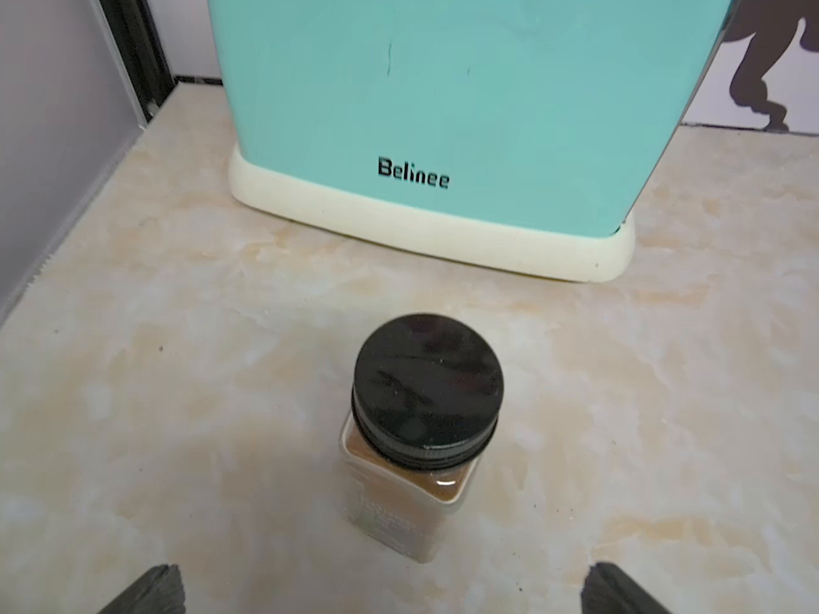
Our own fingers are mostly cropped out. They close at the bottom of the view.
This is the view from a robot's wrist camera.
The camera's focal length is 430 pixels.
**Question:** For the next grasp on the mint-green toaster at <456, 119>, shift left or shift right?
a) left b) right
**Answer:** b)

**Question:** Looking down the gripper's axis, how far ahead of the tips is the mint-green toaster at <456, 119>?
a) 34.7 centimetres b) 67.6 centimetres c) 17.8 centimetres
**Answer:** c)

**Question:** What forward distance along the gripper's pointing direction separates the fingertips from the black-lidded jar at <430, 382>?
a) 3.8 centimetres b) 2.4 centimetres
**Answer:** a)

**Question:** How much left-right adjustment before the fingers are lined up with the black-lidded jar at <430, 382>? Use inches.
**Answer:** 0.6 inches to the right

